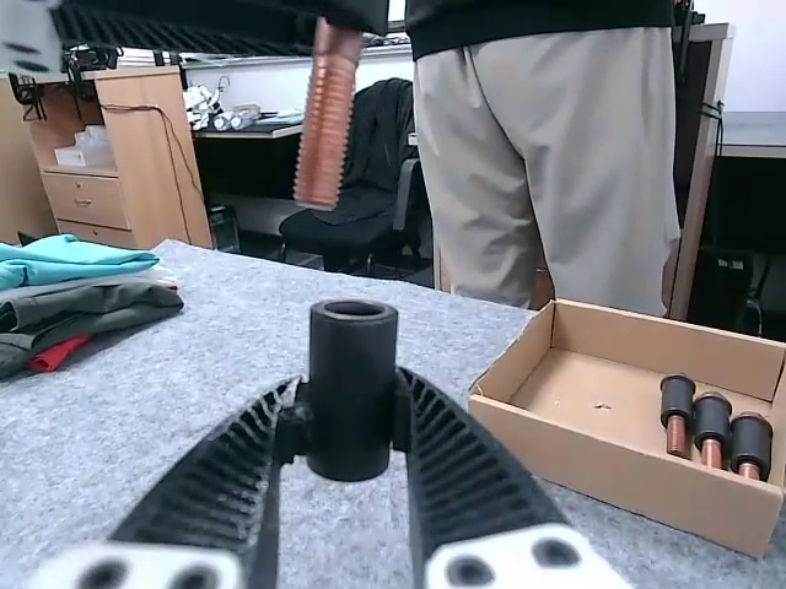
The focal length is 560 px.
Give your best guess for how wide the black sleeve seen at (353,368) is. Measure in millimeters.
19 millimeters
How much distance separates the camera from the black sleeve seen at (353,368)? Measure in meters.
0.116 meters
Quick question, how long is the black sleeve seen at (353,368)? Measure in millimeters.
39 millimeters
